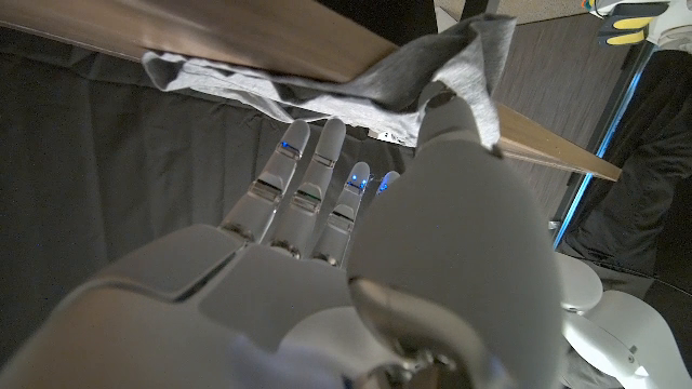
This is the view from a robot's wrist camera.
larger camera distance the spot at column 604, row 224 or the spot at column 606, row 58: the spot at column 606, row 58
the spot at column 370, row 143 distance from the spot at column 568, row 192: 5.0 feet
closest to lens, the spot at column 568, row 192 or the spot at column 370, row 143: the spot at column 370, row 143
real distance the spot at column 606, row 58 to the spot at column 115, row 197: 7.9 feet
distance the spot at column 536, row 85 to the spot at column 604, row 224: 3.3 feet
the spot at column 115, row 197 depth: 2.1 feet
